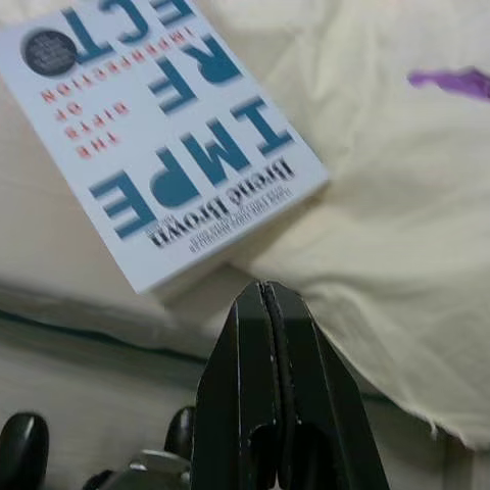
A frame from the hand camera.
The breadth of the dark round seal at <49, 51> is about 3.5 centimetres.
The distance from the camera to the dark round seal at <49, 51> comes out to 27.5 centimetres.
